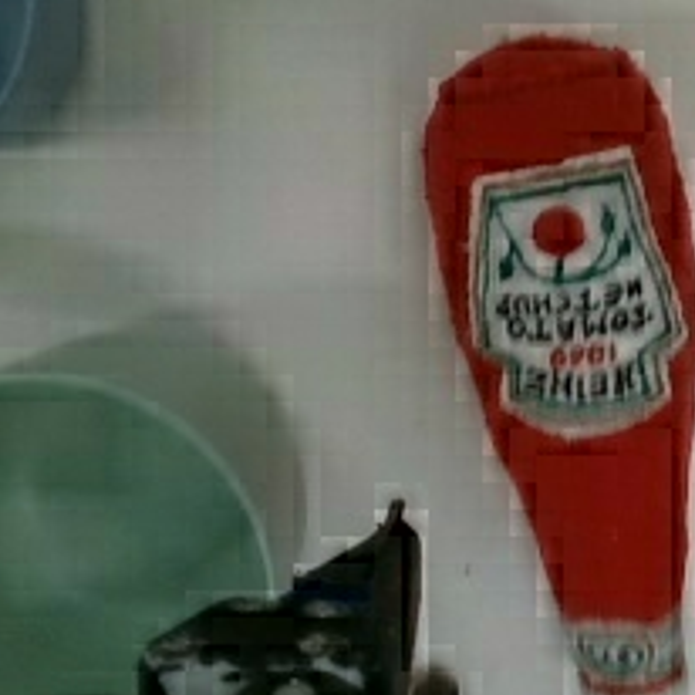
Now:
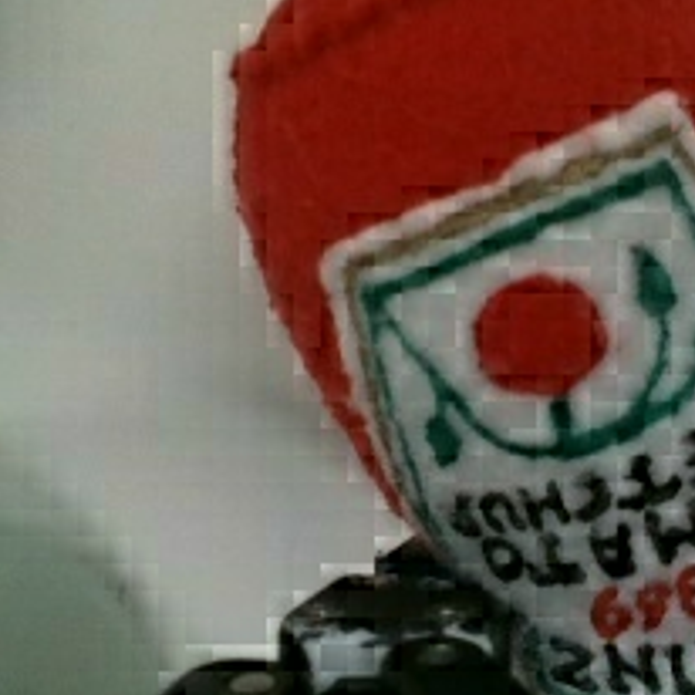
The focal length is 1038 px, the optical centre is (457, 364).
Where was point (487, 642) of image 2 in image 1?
on the gripper
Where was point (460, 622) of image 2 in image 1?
on the gripper
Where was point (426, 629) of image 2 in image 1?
on the gripper
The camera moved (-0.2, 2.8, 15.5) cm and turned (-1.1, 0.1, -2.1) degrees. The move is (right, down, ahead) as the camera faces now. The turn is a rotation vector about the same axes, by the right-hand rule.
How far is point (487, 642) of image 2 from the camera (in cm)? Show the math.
Match in image 1: it moves with the camera, so can't triangulate
Estimated depth ≈ 11.6 cm
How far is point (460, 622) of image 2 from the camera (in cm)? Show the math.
Match in image 1: it moves with the camera, so can't triangulate
Estimated depth ≈ 11.8 cm
